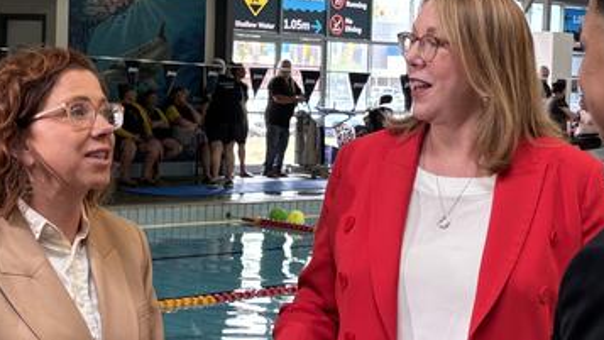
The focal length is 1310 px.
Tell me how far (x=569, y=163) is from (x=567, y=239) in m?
0.14

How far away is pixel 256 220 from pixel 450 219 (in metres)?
10.6

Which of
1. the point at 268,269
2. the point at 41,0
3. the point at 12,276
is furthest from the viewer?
the point at 41,0

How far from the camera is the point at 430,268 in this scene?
7.32 ft

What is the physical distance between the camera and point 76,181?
90.5 inches

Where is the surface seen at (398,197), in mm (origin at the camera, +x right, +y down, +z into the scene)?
(170, 48, 2298)

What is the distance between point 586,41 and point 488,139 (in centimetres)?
87

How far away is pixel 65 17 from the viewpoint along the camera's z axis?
51.4 ft

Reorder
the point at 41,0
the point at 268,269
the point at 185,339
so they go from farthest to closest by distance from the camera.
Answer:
the point at 41,0, the point at 268,269, the point at 185,339

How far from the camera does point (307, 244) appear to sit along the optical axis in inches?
460

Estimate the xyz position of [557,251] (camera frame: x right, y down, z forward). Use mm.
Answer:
(443, 141, 2242)

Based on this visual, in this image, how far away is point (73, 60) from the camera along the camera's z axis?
7.85ft

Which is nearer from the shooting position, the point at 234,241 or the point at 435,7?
the point at 435,7

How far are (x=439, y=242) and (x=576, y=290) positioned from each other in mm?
1004

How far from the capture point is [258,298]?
8.76 m

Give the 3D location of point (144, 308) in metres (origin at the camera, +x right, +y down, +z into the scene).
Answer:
(-0.28, 0.25, 2.36)

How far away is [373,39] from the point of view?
67.4 ft

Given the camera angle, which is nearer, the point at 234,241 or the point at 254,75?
the point at 234,241

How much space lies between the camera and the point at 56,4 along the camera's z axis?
15487 mm

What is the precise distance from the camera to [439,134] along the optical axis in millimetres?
2386

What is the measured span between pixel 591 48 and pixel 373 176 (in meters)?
0.98

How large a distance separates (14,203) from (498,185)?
84cm

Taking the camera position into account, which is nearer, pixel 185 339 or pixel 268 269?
pixel 185 339
